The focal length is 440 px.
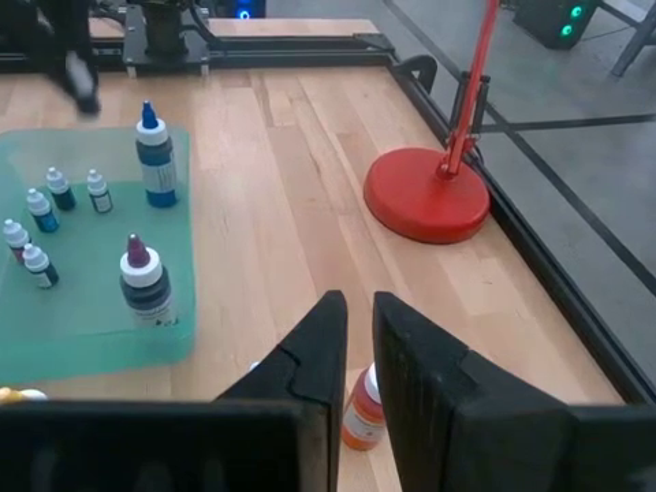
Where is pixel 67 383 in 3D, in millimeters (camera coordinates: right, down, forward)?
(-202, 107, 338)

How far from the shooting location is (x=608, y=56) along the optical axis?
11.400 feet

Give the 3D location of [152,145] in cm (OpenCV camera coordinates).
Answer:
(-16.8, -9.6, 41.9)

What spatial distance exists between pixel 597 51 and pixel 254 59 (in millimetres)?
3812

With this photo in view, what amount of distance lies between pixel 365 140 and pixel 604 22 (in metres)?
3.918

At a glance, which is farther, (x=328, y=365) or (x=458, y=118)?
(x=458, y=118)

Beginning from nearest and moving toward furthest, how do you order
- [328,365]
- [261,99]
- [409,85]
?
[328,365] → [261,99] → [409,85]

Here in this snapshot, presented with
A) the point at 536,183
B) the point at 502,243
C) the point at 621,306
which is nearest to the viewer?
the point at 502,243

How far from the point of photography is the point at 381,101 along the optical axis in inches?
27.47

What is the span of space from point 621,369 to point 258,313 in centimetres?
32.4

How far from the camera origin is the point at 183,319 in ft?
1.278

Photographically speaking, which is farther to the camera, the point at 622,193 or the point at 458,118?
the point at 622,193

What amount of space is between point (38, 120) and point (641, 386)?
0.715 meters

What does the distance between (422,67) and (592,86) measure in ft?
9.769

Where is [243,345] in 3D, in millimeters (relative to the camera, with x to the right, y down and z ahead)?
(-72, 85, 381)

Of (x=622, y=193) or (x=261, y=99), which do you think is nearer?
(x=261, y=99)

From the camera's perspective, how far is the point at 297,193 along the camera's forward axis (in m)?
0.525

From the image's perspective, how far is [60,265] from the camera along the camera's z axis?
1.346 feet

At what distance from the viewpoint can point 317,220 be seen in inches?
19.62

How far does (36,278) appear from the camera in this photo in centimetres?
38.1

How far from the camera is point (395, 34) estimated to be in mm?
3154

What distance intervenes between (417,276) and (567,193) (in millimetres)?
2082

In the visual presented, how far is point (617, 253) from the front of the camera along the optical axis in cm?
197.1
